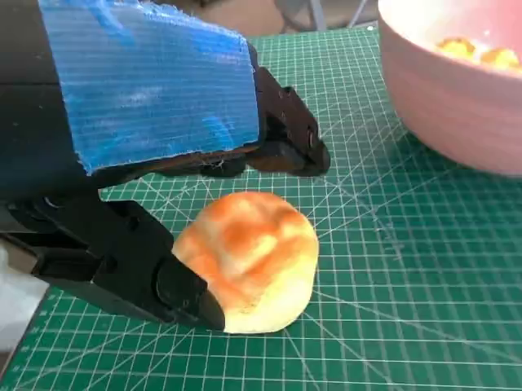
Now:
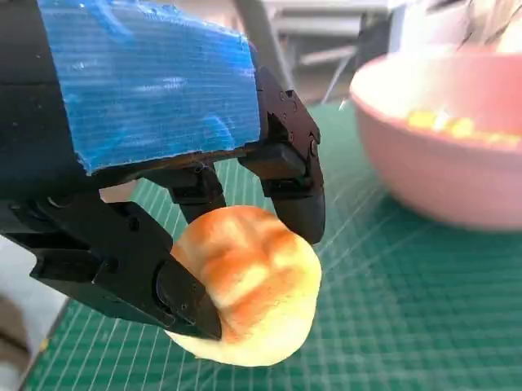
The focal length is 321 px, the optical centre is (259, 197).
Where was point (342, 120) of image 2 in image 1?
[363, 48]
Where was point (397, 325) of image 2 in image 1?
[397, 274]
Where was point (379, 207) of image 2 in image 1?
[394, 149]
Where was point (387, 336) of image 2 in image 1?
[385, 283]
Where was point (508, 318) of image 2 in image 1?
[515, 270]
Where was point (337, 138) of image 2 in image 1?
[356, 70]
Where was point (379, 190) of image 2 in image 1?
[396, 130]
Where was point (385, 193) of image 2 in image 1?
[402, 134]
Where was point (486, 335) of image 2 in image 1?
[488, 287]
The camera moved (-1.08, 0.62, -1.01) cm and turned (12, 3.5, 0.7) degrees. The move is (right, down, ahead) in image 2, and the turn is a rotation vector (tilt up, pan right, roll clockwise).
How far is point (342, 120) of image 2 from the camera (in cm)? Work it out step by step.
In image 1: (363, 48)
Lens distortion: small
Without the rotation = (363, 48) rotated by (-12, -3.5, -0.7) degrees = (334, 124)
Shift in x = 334 - 342 = -8 px, too small to triangulate
Depth by eye ~ 41.9 cm
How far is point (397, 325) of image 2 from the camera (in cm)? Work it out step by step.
In image 1: (397, 274)
Lens distortion: small
Without the rotation = (397, 274) rotated by (-12, -3.5, -0.7) degrees = (385, 345)
Shift in y = 345 - 325 = 20 px
Pixels from centre = 345 - 197 = 148 px
Depth = (focal length * move down - pixels from centre * move ahead) / shift = (321 * 0.62 - 148 * (-1.01)) / 20 = (199.02 - (-149.48)) / 20 = 348.5 / 20 = 17.4 cm
